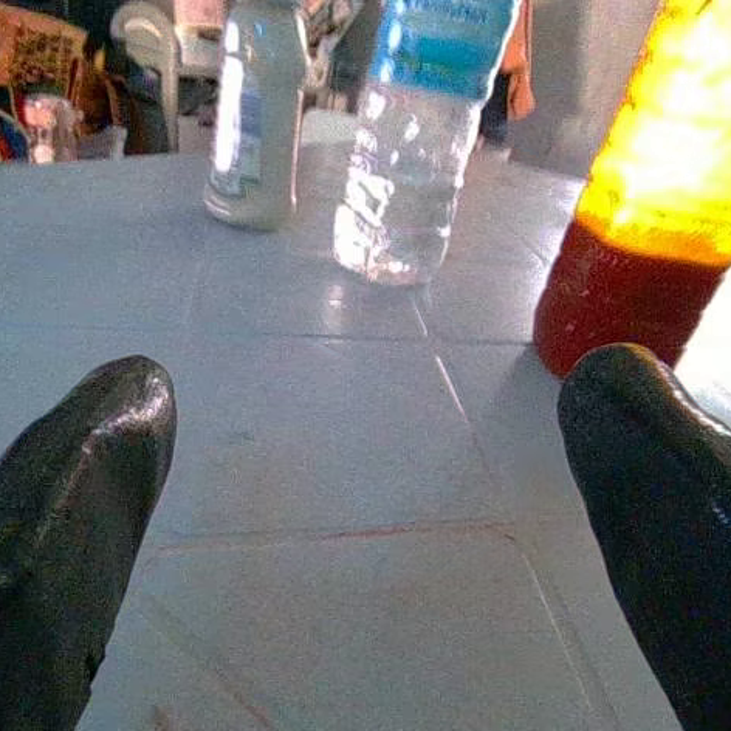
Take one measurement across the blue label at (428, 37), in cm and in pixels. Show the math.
Physical size ≈ 5.6 cm
Opposite edges: (379, 28), (504, 51)
Apparent size = √((504 − 379)² + (51 − 28)²) = 127 px
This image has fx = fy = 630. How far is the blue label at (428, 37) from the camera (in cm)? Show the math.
Distance from the camera = focal length × physical size / apparent size = 630 × 5.6 / 127 = 27.8 cm
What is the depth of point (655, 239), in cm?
22.9
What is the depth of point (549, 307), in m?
0.275
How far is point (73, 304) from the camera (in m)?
0.255
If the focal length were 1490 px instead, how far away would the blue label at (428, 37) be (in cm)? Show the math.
Distance from the camera = focal length × physical size / apparent size = 1490 × 5.6 / 127 = 65.7 cm
